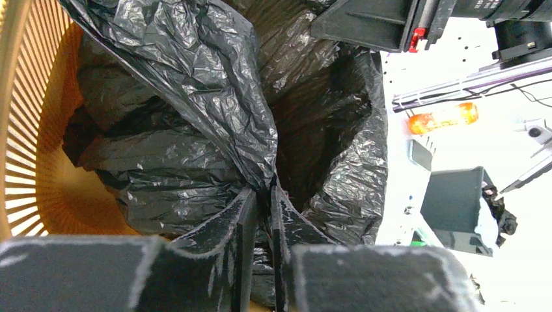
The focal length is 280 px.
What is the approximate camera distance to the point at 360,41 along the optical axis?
0.780 ft

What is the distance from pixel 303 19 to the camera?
24.4cm

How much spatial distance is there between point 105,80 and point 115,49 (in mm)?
93

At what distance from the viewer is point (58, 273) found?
1.24 inches

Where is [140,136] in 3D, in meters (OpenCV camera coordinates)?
(-0.085, -0.014, 0.177)

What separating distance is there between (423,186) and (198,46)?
0.96 metres

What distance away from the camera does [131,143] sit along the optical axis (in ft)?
0.58

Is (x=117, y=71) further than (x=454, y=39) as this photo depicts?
No

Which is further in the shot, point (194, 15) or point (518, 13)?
point (518, 13)

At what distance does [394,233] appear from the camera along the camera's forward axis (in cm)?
79.1

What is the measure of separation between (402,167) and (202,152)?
812mm

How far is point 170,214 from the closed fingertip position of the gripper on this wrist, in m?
0.06

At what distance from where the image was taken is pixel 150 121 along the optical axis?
184mm

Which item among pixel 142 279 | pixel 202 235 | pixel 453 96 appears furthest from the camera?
pixel 453 96

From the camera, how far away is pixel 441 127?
83.3cm

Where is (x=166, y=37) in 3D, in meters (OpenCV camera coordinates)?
(-0.046, -0.051, 0.119)

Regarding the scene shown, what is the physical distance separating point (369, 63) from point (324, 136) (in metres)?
0.07

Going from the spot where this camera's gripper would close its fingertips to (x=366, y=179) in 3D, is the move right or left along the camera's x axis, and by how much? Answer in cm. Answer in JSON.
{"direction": "right", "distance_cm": 8.0}

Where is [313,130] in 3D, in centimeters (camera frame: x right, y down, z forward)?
(3.7, -2.6, 27.0)

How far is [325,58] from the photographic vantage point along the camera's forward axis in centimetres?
26.2

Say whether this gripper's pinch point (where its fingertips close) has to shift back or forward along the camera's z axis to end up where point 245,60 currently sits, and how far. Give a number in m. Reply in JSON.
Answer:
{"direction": "back", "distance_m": 0.025}

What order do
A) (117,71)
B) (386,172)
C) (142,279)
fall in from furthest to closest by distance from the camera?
(386,172), (117,71), (142,279)

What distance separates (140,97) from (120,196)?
6.6cm

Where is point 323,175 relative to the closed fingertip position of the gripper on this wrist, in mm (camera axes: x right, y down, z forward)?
(46, -3, 83)

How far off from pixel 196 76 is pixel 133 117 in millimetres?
88

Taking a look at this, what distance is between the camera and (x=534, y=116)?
69.4cm
